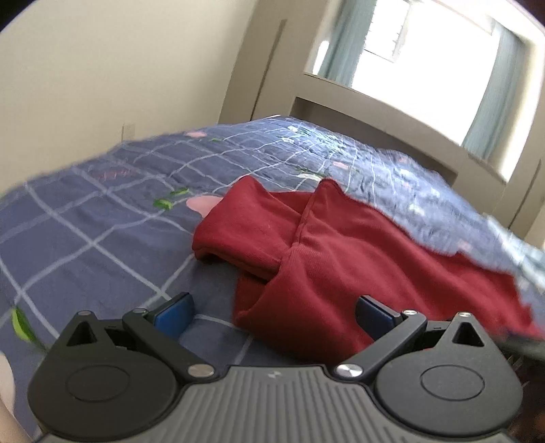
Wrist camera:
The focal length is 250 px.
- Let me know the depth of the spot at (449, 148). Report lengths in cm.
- It's 146.3 cm away.
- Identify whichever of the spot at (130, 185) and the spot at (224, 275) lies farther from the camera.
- The spot at (130, 185).
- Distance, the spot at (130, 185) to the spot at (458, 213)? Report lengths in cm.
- About 87.9 cm, straight-line.
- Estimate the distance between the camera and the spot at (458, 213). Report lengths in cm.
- About 67.4 cm.
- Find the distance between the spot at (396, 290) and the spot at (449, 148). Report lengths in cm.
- They're about 186.8 cm apart.
